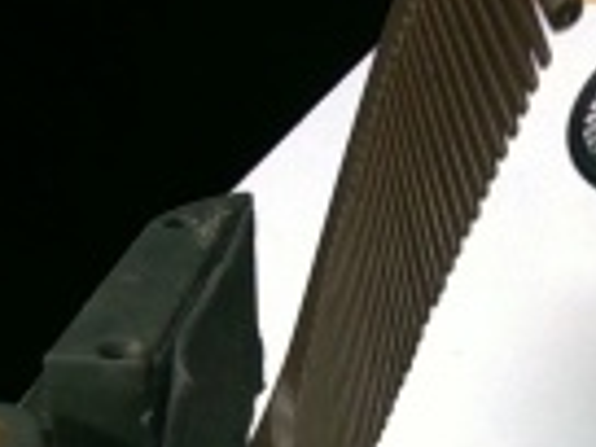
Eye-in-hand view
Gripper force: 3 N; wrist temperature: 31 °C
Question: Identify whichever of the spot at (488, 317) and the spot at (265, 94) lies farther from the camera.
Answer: spot at (265, 94)

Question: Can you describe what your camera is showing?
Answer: A brown, comb-like object with a row of teeth stands out against a white surface, beside a dark gripper finger with a black area behind it.

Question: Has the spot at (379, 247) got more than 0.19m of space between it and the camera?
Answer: no

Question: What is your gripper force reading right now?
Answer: 3 N

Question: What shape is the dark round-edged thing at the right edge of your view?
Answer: The part of it that I can see is curved, like the side of a circle or oval.

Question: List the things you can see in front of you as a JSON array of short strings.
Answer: ["brown ridged object with a toothed edge", "dark grey-green gripper finger", "white surface", "dark rounded object with a pale pattern, partly in view", "small brownish object at the top right, partly in view"]

